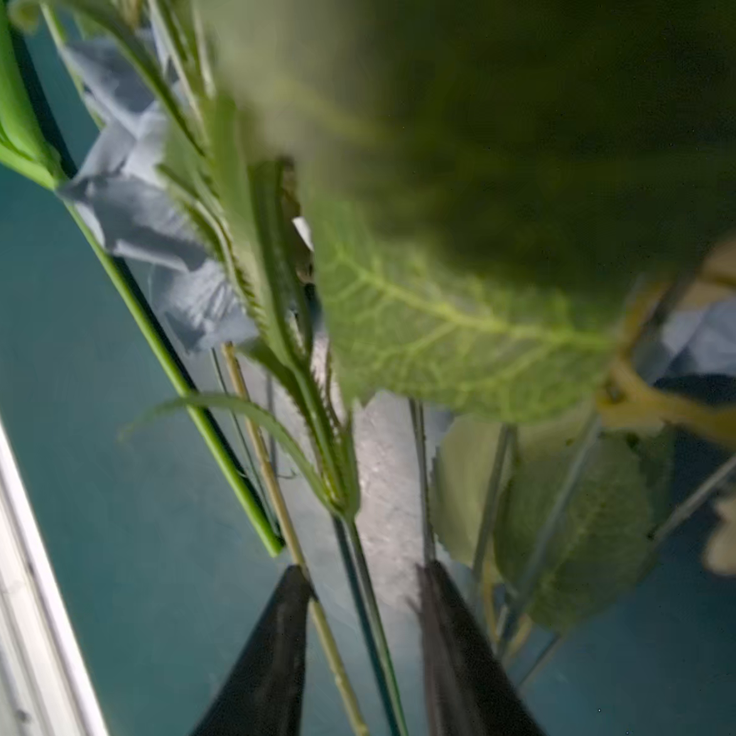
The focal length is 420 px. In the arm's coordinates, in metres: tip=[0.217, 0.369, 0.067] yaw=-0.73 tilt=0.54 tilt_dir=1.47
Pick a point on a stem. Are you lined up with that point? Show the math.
Stem: pixel (319, 618)
Where the gripper would land: (409, 507)
Error right in the image ≈ -0.034 m
Error up in the image ≈ -0.046 m
Image right, in the arm's axes = (cos(yaw), sin(yaw)) = (cos(-0.73), sin(-0.73)) = (0.745, -0.667)
Image up, in the arm's axes = (-sin(yaw), cos(yaw)) = (0.667, 0.745)
Move = error right × image right + error up × image up = -0.034 × (0.745, -0.667) + (-0.046) × (0.667, 0.745) = (-0.056, -0.012) m
New position = tip + move = (0.217, 0.369) + (-0.056, -0.012) = (0.161, 0.357) m
Distance to move = √((-0.056)² + (-0.012)²) = 0.057 m
Lined up (within 0.02 m)? 0.057 ≥ 0.02, so no
